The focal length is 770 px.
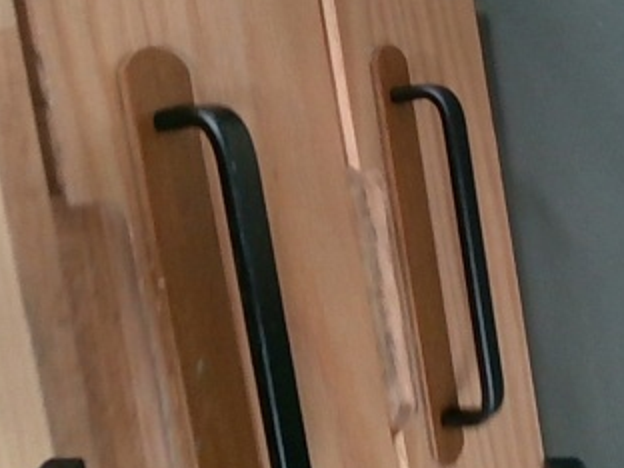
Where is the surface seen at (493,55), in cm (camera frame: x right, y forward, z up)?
(11.4, 47.4, 11.2)

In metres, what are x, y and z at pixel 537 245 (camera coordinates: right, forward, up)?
(0.142, 0.480, -0.007)

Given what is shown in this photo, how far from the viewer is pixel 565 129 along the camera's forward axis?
0.456 m

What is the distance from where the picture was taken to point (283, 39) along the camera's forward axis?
317 millimetres

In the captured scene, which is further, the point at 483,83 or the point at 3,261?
the point at 483,83

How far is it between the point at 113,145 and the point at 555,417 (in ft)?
1.194

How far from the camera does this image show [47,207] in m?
0.222

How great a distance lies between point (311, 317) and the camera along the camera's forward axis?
31.6cm

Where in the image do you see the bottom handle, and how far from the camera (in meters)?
[467,257], 0.372 meters

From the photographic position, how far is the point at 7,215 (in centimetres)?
21.4

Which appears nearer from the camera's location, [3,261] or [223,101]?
[3,261]

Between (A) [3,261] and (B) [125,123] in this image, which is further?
(B) [125,123]

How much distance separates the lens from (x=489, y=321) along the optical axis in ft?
1.227

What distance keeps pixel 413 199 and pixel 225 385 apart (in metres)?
0.155

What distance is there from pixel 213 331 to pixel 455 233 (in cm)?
18.4

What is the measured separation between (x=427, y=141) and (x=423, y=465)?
16.1 centimetres

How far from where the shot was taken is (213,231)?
27.2cm

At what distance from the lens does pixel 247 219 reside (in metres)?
0.247
